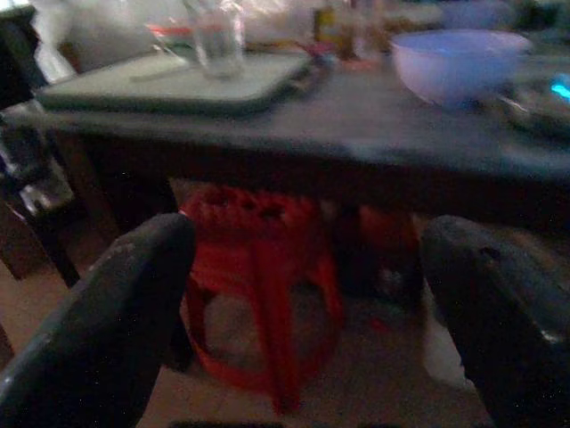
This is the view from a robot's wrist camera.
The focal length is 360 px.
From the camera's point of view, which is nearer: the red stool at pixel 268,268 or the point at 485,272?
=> the point at 485,272
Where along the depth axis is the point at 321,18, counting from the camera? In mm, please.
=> 584 millimeters
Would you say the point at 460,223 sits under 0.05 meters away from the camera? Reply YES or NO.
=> NO
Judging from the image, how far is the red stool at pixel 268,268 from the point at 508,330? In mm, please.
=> 547 millimeters
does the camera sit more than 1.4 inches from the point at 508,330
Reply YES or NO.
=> YES
